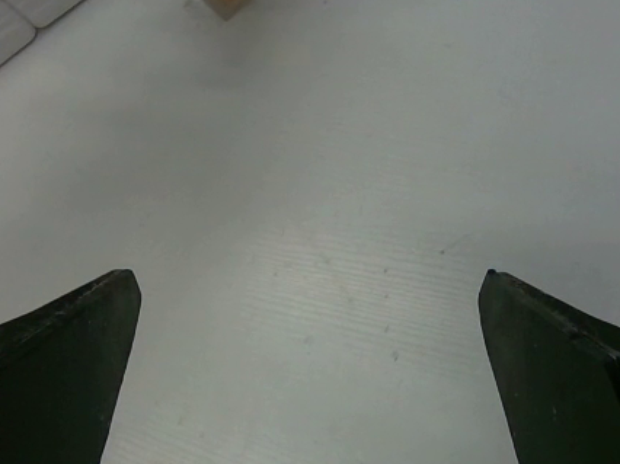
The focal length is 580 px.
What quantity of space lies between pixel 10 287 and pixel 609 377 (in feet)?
1.362

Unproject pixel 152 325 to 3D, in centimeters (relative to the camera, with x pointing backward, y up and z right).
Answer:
(-37.7, -6.1, -10.3)

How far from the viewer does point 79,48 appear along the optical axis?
45.1 cm

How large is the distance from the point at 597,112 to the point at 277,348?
243 mm

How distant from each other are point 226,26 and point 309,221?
16.9 cm

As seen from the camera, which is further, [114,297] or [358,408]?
[358,408]

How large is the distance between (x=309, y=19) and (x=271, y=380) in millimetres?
251

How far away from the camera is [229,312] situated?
36.7 centimetres

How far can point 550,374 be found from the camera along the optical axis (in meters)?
0.105

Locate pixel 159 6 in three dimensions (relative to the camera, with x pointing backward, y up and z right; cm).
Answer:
(-44.3, 17.8, -11.9)

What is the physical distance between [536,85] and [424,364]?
7.39 inches

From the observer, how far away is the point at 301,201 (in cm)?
37.5

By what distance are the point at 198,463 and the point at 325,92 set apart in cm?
25.0

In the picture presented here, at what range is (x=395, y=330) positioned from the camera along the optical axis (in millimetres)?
342

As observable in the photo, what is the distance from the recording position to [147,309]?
0.381 metres

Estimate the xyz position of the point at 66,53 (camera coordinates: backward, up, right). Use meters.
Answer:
(-0.453, 0.145, -0.197)

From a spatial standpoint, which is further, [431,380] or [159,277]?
[159,277]

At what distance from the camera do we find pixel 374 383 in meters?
0.337

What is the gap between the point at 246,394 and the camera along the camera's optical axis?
35.2 centimetres

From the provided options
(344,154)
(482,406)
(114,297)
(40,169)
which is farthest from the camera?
(40,169)

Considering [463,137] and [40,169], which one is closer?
[463,137]

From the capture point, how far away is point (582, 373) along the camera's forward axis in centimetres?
9.3

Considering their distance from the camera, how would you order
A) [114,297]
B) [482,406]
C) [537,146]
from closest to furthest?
1. [114,297]
2. [482,406]
3. [537,146]
